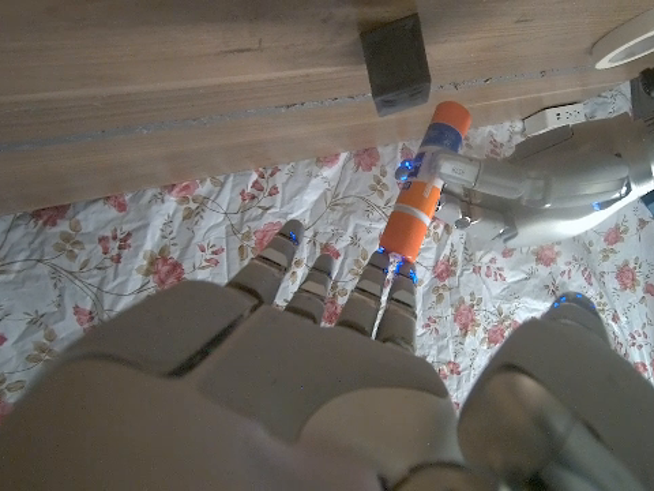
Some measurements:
pixel [382, 93] range from camera:
274 millimeters
pixel [621, 289] range from camera:
758 millimeters
pixel [75, 172] range from camera:
456 millimeters
pixel [181, 124] range from camera:
382 millimeters
pixel [319, 153] range from camera:
627 millimeters
pixel [451, 232] range from camera:
682 millimeters
distance from camera to pixel [308, 124]:
467 millimeters
dist pixel [308, 124] to pixel [75, 172]:
306 millimeters
